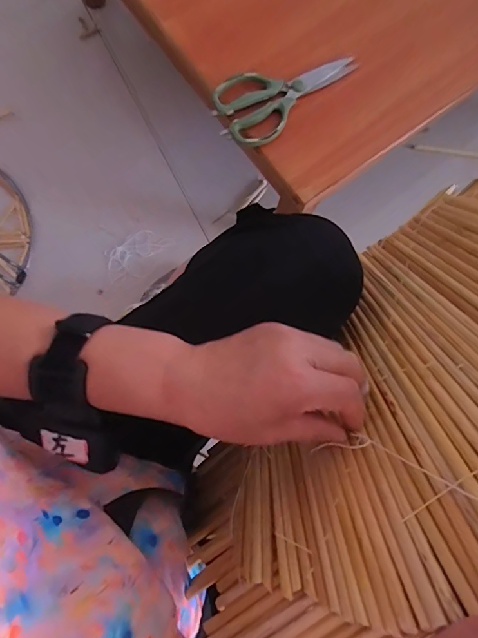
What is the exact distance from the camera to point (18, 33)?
0.882 metres

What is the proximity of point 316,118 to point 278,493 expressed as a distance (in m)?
0.482

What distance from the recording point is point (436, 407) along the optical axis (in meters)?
0.257

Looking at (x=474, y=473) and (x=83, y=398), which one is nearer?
(x=474, y=473)

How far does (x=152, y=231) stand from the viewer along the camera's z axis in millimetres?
771

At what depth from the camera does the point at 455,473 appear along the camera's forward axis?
0.220 meters

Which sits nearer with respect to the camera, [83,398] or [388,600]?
[388,600]

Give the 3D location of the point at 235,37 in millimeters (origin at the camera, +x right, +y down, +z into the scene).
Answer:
(-5, -390, 591)

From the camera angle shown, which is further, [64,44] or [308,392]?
[64,44]

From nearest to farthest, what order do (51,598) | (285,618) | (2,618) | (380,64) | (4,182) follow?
(2,618)
(51,598)
(285,618)
(380,64)
(4,182)

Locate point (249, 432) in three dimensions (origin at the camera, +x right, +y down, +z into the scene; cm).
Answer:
(0.6, 6.7, 25.4)

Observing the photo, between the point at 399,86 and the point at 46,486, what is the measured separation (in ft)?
2.096

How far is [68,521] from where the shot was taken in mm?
277

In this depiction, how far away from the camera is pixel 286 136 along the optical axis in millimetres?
566

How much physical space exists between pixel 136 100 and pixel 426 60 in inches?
21.50

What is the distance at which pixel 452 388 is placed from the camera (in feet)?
0.844

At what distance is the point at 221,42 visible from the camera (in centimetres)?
59.2

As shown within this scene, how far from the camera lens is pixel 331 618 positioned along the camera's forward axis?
0.233 m

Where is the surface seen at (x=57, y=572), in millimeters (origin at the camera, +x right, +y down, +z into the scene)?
(-102, 143, 241)

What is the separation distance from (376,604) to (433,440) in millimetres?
90

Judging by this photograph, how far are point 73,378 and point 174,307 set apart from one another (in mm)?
122

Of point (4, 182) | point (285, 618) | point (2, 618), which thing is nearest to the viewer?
point (2, 618)

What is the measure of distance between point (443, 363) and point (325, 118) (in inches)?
16.72
